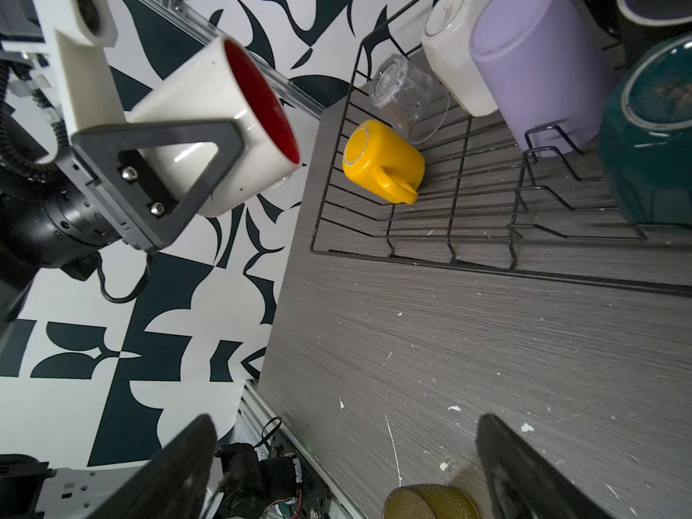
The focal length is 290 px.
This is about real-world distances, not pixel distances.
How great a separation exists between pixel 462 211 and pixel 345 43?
43.6 centimetres

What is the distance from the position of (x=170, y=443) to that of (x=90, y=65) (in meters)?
0.210

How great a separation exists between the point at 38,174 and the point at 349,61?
23.28 inches

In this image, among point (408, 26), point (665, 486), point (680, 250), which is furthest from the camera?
point (408, 26)

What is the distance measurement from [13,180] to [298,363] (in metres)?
0.487

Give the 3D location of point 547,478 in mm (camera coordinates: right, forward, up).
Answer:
(47, 66, -47)

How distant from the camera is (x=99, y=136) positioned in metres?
0.149

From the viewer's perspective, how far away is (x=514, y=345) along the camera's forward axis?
297 millimetres

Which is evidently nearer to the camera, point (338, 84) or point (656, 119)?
point (656, 119)

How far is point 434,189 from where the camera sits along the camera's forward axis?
426 millimetres

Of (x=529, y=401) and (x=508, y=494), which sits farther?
(x=529, y=401)

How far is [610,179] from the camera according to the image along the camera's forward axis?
19.3 cm

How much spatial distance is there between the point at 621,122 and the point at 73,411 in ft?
2.781

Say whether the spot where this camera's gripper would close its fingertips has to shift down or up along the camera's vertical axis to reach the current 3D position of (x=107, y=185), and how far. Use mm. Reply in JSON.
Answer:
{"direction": "up", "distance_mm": 88}

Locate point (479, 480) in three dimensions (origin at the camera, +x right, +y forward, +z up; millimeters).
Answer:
(137, 293, -211)

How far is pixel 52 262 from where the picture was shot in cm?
22.5

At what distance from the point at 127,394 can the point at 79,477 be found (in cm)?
29.7

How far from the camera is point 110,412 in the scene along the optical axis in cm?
59.0

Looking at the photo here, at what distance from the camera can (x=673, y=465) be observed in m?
0.201

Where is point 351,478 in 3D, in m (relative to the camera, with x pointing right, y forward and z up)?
(0.008, 0.423, -0.299)

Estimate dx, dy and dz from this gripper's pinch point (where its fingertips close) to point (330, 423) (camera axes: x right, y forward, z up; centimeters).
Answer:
(-2.7, 38.7, -20.3)

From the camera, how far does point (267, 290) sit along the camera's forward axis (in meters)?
0.769

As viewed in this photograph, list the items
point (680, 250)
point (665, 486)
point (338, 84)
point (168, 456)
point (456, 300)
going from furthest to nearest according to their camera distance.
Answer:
point (338, 84)
point (456, 300)
point (680, 250)
point (665, 486)
point (168, 456)

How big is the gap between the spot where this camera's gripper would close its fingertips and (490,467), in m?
0.043

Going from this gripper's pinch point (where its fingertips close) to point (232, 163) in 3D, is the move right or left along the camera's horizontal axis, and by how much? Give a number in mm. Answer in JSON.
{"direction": "left", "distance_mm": 69}

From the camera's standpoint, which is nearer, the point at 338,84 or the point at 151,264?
the point at 151,264

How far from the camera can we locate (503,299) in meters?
0.317
